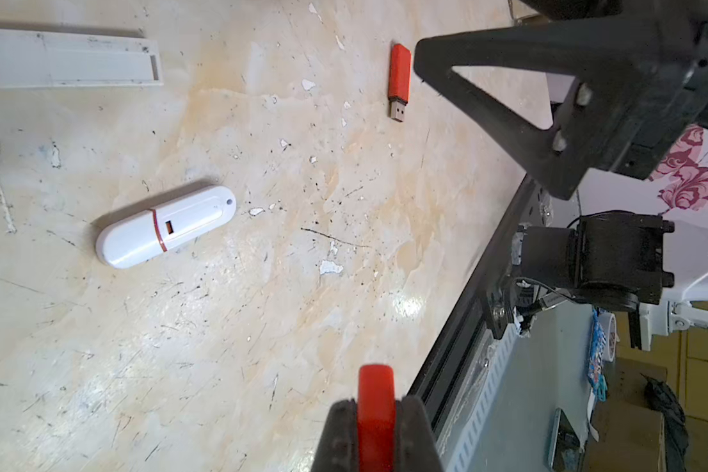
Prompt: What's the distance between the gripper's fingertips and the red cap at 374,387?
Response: 0.008 m

